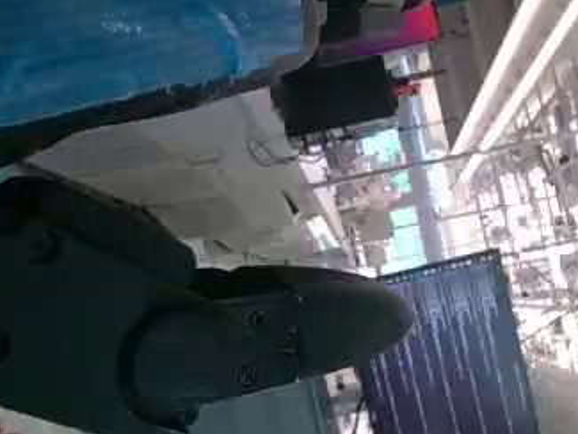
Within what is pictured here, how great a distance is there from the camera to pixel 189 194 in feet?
9.318

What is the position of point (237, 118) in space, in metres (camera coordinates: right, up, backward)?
(-0.144, 0.279, -1.995)

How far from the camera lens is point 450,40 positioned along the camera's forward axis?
5.350 meters

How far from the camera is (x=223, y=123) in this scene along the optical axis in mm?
2030

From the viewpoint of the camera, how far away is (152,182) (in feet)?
8.406

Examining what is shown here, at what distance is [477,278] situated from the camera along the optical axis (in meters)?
1.554

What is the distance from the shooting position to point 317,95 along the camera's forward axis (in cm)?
225.4

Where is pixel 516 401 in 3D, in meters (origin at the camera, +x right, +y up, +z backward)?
(0.517, -0.418, -1.547)

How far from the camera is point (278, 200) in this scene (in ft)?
9.561

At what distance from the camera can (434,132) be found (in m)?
5.397

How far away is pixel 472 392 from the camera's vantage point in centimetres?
156.2

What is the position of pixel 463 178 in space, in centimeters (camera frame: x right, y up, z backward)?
(136.7, 29.8, -540.9)
